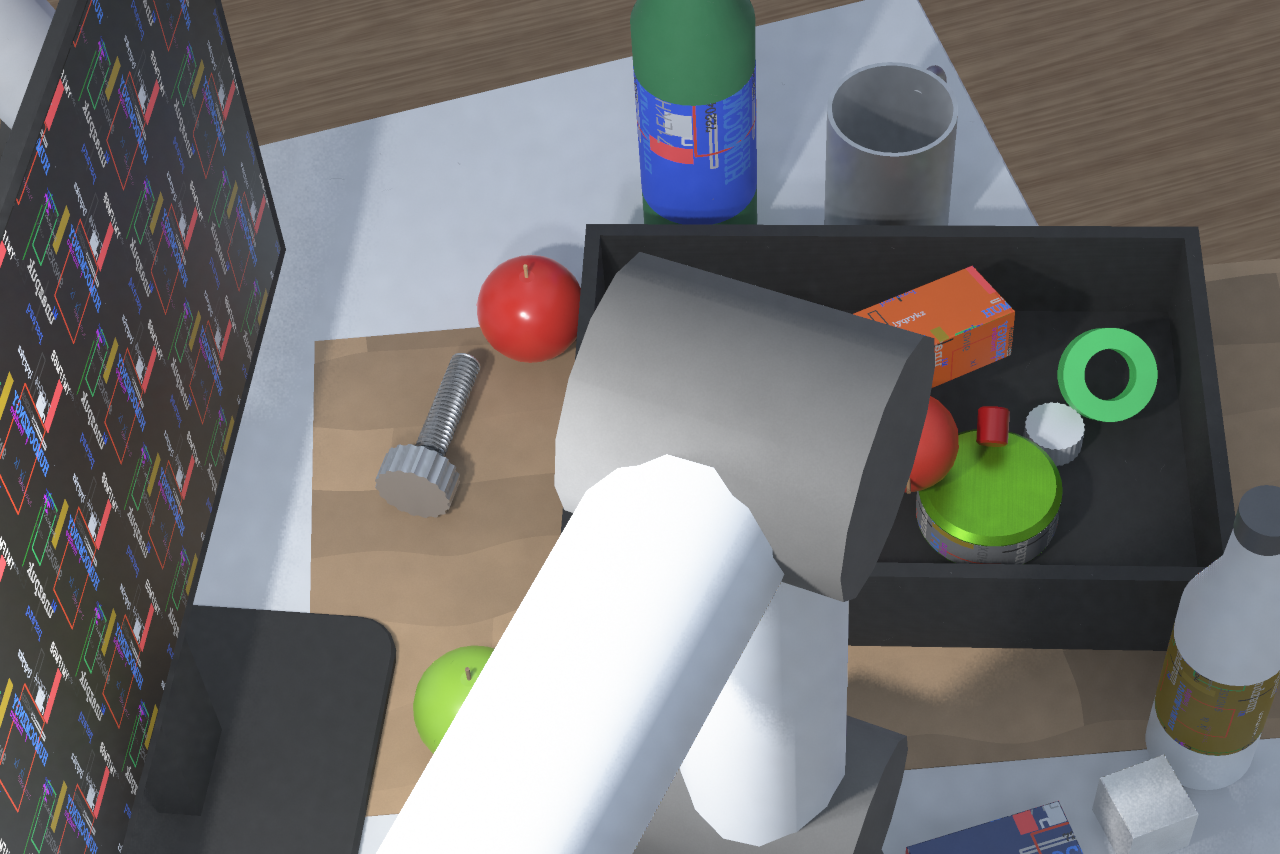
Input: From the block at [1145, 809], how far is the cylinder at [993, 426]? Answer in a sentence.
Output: It comes to 25 centimetres.
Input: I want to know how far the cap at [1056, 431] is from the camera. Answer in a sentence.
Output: That's 140 centimetres.
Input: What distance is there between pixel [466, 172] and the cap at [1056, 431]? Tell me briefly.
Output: About 45 centimetres apart.
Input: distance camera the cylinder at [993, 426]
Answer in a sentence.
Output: Its depth is about 135 centimetres.
